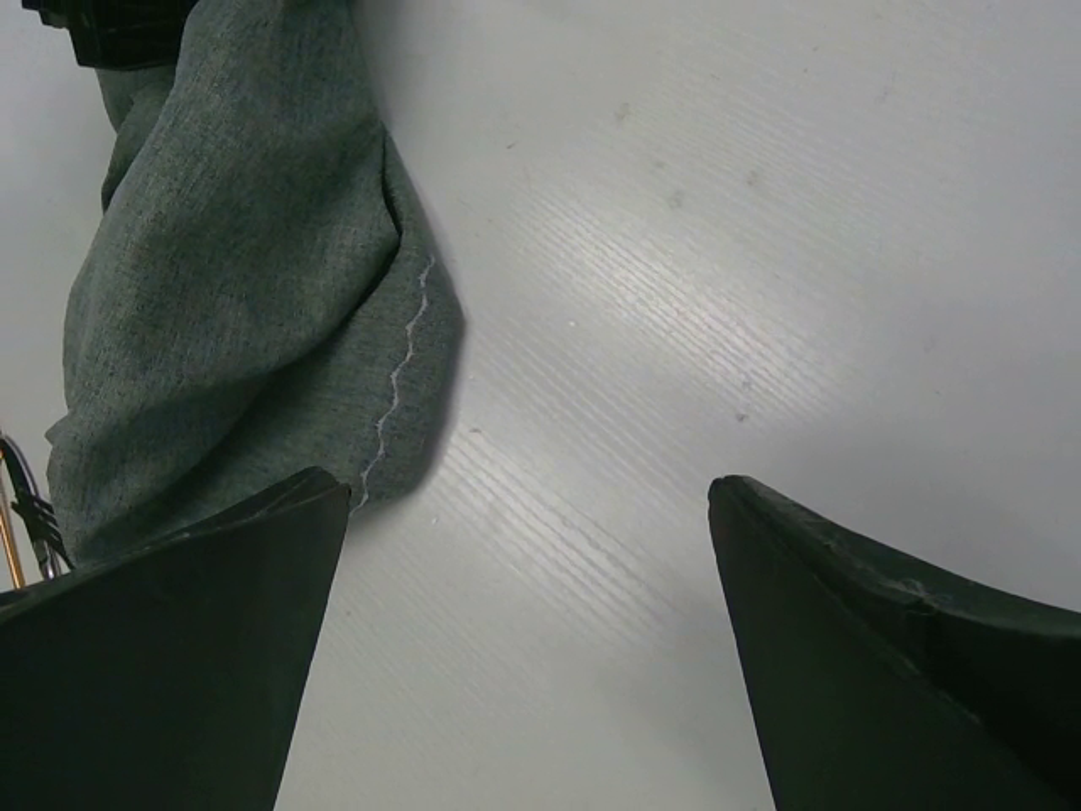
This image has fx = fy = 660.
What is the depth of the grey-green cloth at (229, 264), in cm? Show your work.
Actual span ≈ 15.1 cm
Edge pixels: (70, 296), (419, 226)
Apparent span = √((419 - 70)² + (296 - 226)²) = 356 px
Depth = focal length × actual span / apparent span = 660 × 15.1 / 356 = 28.0 cm
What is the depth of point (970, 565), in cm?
22.3
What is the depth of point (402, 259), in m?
0.293
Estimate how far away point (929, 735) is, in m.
0.067
